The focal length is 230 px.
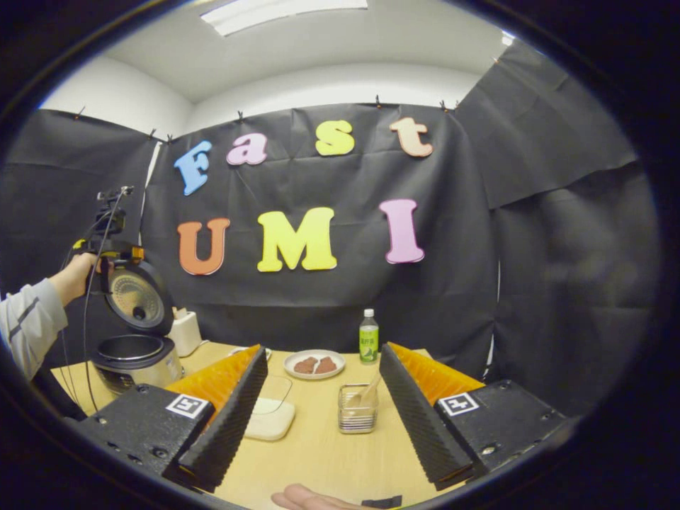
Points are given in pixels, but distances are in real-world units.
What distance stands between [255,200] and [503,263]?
115.8 cm

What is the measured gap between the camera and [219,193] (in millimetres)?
971

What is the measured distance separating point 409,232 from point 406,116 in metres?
0.741

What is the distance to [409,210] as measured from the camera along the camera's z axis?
35.33 inches

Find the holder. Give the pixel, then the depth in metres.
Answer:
(357, 414), 0.316 metres

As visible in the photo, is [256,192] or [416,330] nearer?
[416,330]

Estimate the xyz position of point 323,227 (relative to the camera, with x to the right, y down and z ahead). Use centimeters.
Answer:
(-6.9, -13.5, 95.7)

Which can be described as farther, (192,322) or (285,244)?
(285,244)

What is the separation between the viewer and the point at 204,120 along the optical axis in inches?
59.02

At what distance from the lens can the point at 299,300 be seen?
0.925 meters

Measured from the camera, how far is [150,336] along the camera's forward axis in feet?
1.337

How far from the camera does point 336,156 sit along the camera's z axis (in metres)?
0.972

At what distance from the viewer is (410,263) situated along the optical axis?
900 millimetres

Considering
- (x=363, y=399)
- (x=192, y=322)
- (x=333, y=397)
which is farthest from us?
(x=192, y=322)

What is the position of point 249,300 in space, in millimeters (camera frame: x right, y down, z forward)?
(-396, 230, 926)

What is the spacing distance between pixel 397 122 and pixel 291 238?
86.5 centimetres

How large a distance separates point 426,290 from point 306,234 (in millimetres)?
576

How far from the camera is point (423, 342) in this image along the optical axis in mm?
881

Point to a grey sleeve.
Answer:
[30, 322]
